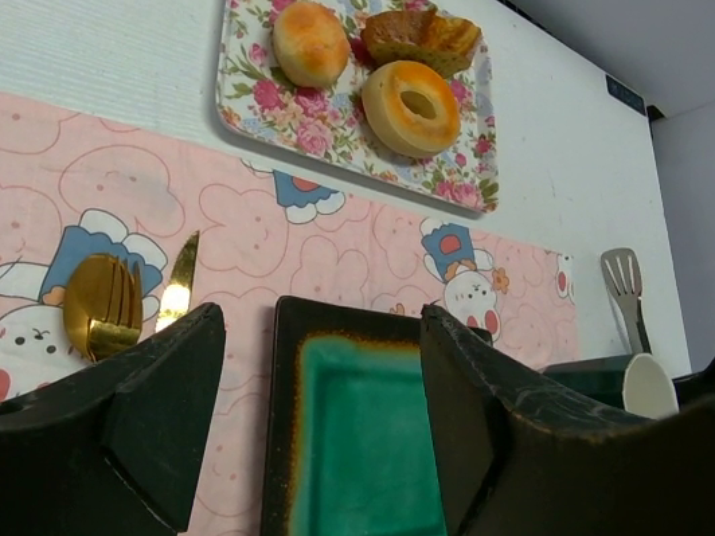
What is the direct line distance between the spot at pixel [176, 144] and the brown pastry located at [422, 36]? No need to be exact. Reply in plain English.
I'd say 22 centimeters.
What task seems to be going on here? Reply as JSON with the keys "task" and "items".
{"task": "setting a table or serving food", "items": ["bread and pastries", "floral tray", "green dish with dark rim", "cutlery", "cup"]}
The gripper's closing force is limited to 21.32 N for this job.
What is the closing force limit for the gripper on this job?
21.32 N
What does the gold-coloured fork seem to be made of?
It seems to be made of shiny metal.
Out of the spot at pixel [501, 171] and the orange bun located at [312, 42], which one is the farther away? Reply in plain English.
The spot at pixel [501, 171] is further.
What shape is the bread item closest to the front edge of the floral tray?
It is a round ring with a hole in the middle.
From the camera's viewpoint, is the tray located at [256, 90] closer in than the donut located at [411, 108]? (yes/no)
Yes
